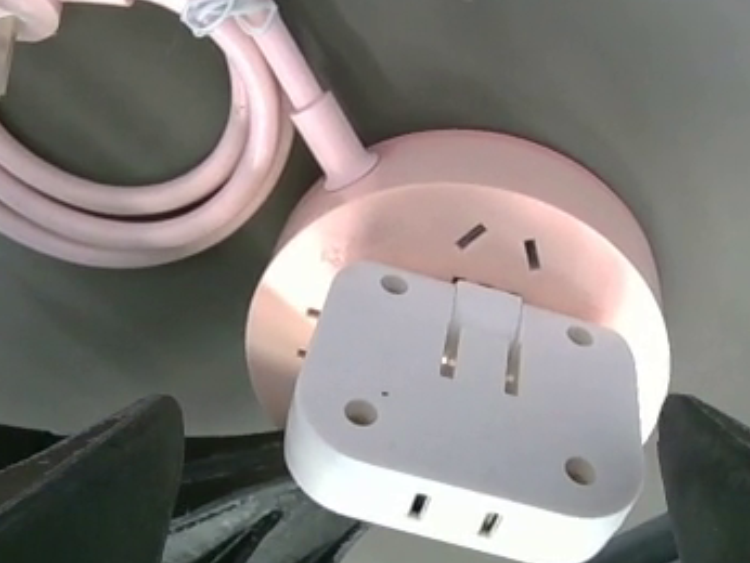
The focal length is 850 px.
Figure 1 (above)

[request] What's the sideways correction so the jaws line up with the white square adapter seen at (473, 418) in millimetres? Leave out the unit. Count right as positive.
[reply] +10
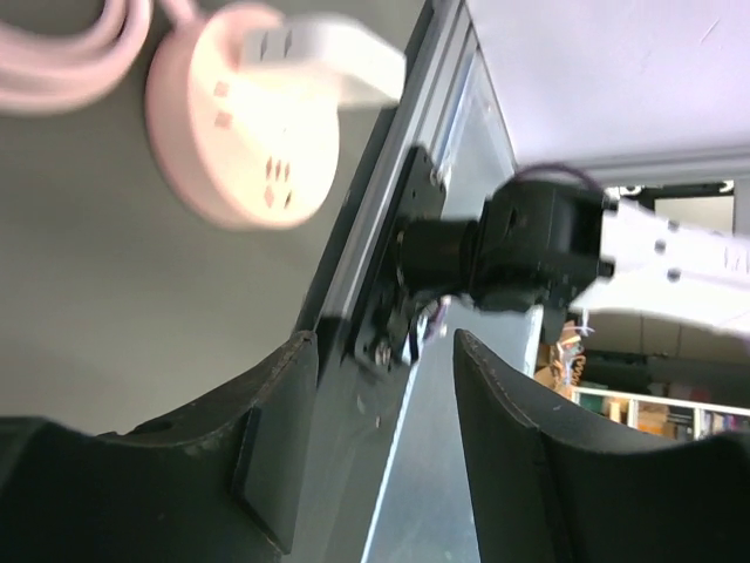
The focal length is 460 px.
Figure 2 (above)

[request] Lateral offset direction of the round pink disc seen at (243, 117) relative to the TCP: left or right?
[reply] left
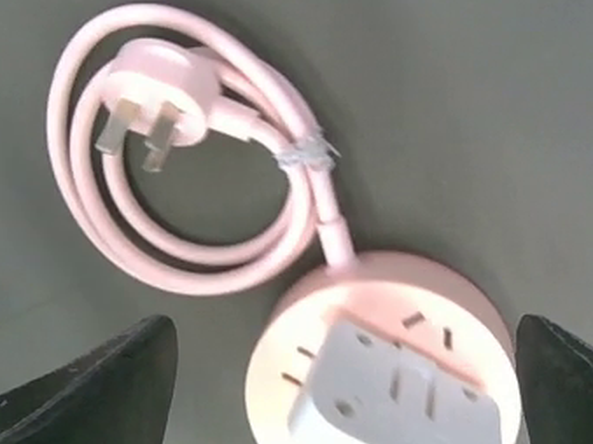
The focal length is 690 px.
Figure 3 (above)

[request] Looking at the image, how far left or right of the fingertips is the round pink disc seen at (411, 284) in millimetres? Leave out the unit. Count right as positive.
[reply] +21
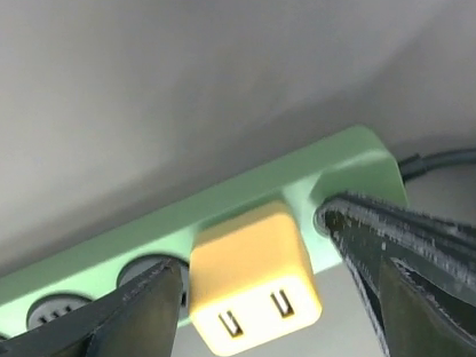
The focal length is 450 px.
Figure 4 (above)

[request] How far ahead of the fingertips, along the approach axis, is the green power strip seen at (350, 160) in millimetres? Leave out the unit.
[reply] 49
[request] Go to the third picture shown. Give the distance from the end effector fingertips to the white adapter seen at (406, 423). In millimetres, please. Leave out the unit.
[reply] 65
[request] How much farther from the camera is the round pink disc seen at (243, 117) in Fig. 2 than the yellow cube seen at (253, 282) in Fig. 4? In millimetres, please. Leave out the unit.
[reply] 65
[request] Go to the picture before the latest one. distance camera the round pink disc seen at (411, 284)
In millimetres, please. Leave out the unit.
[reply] 235
